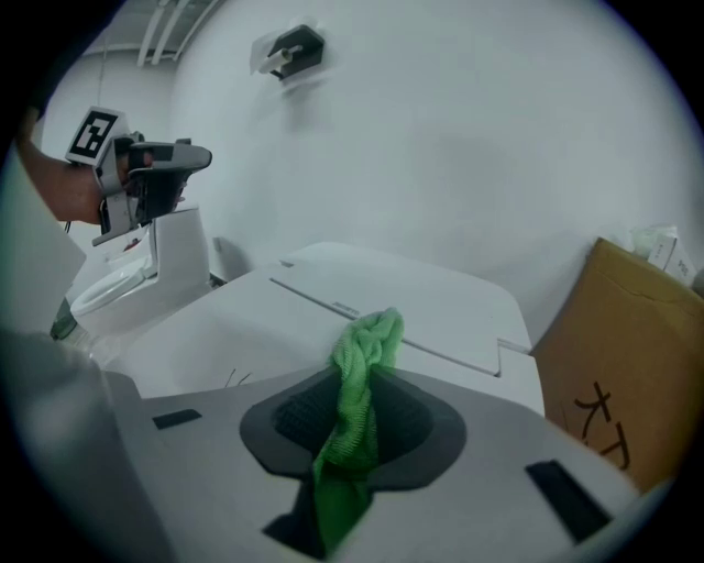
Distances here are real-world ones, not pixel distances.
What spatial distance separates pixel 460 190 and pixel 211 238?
138.0 cm

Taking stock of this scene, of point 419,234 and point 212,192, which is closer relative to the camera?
point 419,234

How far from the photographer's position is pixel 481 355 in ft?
0.436

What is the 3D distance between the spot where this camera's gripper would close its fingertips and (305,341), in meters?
0.061

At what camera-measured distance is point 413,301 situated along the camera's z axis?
8.07 inches

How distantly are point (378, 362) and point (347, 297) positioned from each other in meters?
0.111

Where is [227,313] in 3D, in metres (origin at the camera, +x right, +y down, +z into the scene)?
(-0.159, 0.041, 0.176)

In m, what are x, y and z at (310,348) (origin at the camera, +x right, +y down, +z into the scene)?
(-0.041, 0.062, 0.146)

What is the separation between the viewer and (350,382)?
99 millimetres

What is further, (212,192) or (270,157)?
(212,192)

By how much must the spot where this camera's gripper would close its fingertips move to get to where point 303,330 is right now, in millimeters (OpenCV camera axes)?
(-46, -2, 56)

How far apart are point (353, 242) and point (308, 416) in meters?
0.440

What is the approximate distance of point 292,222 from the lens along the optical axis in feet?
1.799

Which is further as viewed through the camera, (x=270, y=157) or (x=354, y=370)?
(x=270, y=157)

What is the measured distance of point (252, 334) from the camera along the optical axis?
0.503 feet

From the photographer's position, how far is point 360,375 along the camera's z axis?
101 mm

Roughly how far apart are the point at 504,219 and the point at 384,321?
0.368m

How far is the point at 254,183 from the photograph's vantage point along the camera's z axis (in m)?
0.556

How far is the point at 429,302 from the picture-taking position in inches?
7.99

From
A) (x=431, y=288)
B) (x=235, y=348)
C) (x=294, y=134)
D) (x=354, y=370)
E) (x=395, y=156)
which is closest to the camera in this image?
(x=354, y=370)

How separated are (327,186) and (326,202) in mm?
47

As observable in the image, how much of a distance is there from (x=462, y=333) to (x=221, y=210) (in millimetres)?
1133

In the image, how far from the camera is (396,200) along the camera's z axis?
0.369 metres

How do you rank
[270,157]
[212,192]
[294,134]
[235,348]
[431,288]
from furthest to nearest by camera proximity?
1. [212,192]
2. [270,157]
3. [294,134]
4. [431,288]
5. [235,348]

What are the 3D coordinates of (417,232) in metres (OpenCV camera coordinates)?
(0.151, -0.117, 0.378)

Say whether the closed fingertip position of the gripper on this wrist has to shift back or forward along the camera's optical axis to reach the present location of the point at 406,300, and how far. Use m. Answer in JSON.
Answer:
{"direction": "forward", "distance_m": 0.100}

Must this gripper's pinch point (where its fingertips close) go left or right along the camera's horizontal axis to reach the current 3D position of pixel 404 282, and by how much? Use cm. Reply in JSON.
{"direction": "right", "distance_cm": 8.1}
